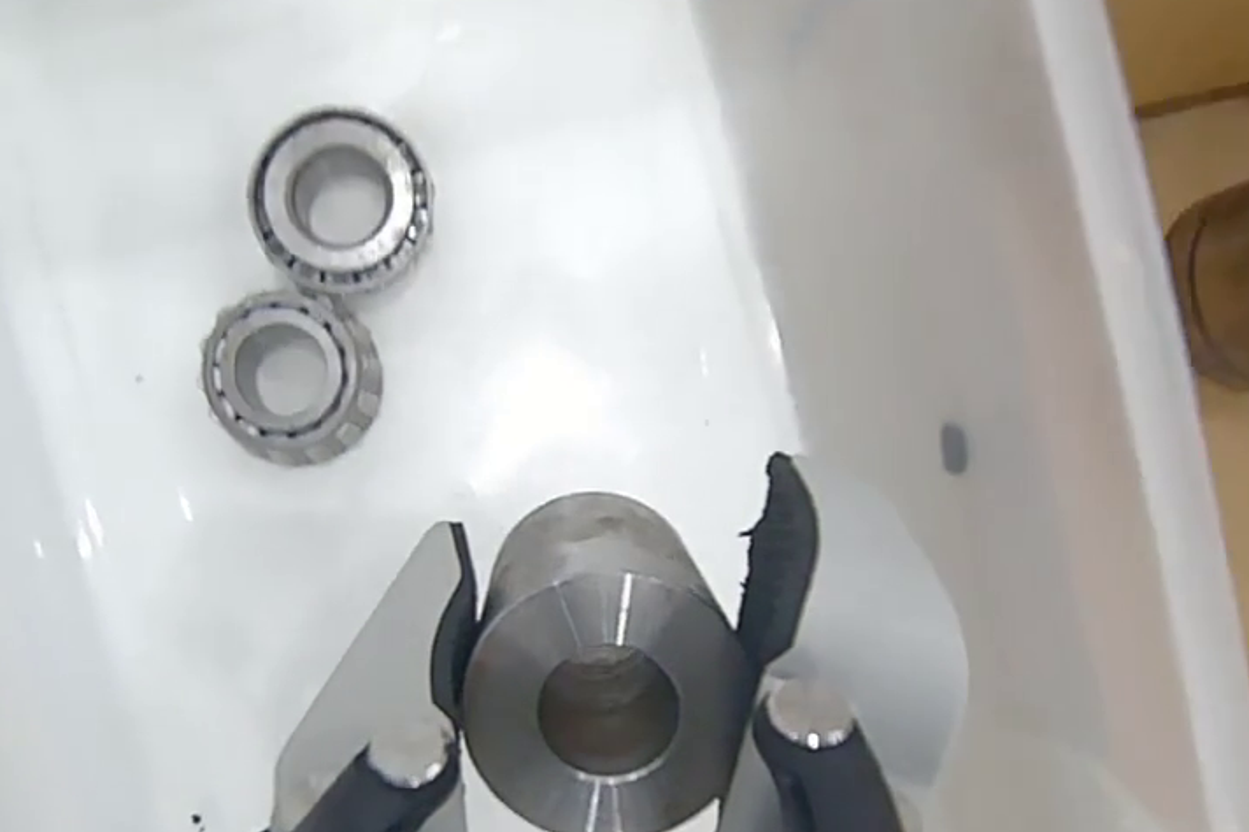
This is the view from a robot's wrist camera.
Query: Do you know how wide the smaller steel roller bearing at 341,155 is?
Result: 3.8 centimeters, roughly.
